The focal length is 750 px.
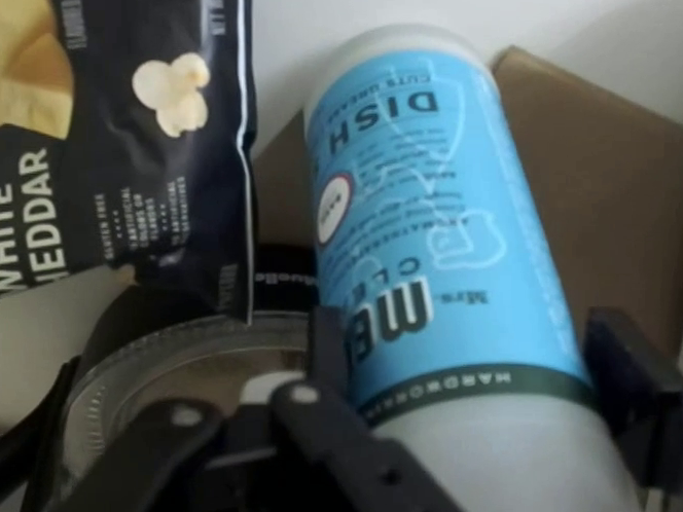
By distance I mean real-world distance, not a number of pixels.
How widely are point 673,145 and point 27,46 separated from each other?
8.43 inches

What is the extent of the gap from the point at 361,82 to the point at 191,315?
100 mm

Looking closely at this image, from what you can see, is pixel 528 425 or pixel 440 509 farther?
pixel 528 425

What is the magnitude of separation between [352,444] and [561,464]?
0.05m

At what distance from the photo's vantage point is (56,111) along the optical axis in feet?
0.61

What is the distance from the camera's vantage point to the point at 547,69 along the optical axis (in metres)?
0.25

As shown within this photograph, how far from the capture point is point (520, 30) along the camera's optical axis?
0.789 feet

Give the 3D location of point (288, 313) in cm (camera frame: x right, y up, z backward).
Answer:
(-1.8, -2.0, -25.7)

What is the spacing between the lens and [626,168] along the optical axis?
0.28m

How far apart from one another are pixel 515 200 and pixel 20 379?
23.7 cm

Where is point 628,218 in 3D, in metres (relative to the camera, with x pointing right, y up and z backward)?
(0.110, 0.014, -0.292)

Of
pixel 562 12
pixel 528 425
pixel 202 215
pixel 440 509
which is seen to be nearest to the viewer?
pixel 440 509

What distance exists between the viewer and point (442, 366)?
14.7cm

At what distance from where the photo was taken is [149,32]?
18.8cm

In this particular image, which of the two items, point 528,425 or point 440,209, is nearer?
point 528,425

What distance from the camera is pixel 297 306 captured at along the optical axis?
0.856 ft

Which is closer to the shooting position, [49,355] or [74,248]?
[74,248]

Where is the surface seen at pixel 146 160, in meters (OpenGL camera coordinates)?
(-0.049, 0.024, -0.188)

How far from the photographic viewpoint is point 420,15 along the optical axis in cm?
23.3

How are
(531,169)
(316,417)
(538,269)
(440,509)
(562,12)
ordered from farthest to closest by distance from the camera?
(531,169)
(562,12)
(538,269)
(316,417)
(440,509)

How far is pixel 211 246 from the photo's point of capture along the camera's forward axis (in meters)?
0.21

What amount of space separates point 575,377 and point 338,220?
0.07 m
